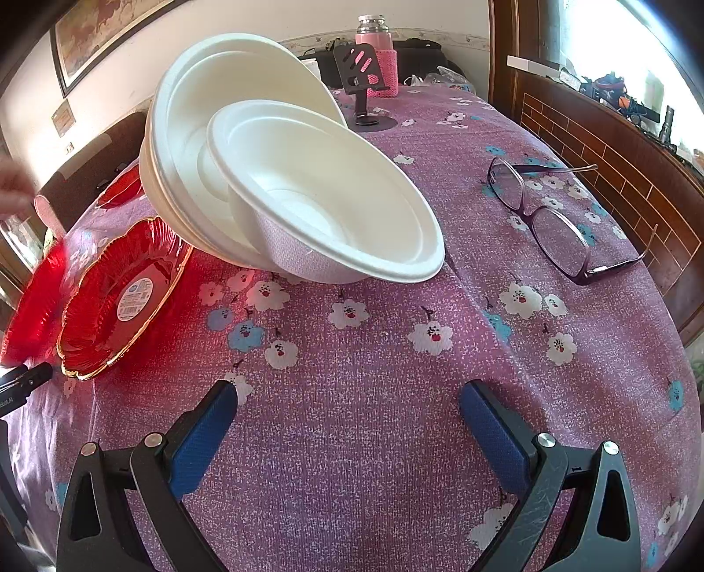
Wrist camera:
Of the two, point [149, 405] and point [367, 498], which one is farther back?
Point [149, 405].

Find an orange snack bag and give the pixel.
No orange snack bag in view.

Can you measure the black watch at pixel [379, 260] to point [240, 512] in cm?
Not found.

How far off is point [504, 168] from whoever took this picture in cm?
18.8 centimetres.

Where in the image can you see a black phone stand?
[361, 88]

